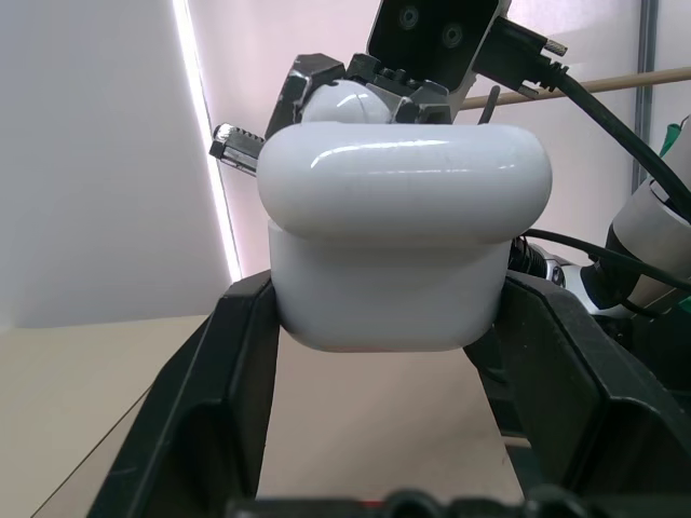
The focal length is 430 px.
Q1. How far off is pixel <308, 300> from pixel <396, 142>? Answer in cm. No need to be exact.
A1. Approximately 4 cm

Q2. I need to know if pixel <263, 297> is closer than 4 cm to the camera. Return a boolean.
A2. False

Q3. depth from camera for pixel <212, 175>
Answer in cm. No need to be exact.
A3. Approximately 103 cm

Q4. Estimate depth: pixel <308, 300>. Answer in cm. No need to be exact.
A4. Approximately 9 cm

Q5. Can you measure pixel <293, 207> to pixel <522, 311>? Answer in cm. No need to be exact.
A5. Approximately 5 cm

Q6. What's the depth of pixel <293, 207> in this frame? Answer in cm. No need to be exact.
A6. Approximately 7 cm

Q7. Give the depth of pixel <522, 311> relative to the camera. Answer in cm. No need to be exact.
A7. Approximately 8 cm

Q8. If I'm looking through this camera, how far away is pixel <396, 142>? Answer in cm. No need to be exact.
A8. Approximately 7 cm

